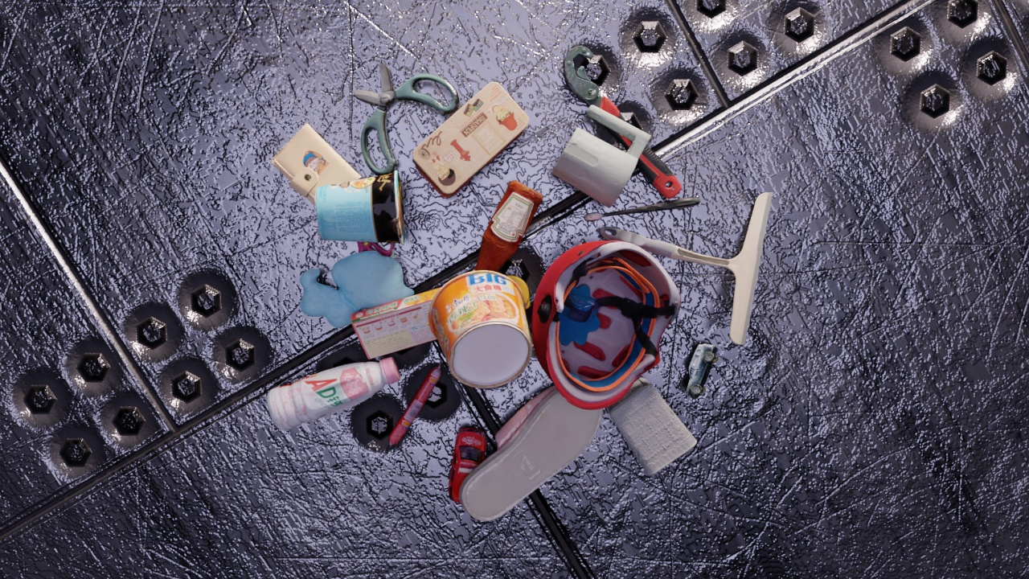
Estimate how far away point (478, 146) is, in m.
1.058
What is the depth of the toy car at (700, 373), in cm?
115.0
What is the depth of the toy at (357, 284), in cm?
112.0
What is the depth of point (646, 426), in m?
1.088
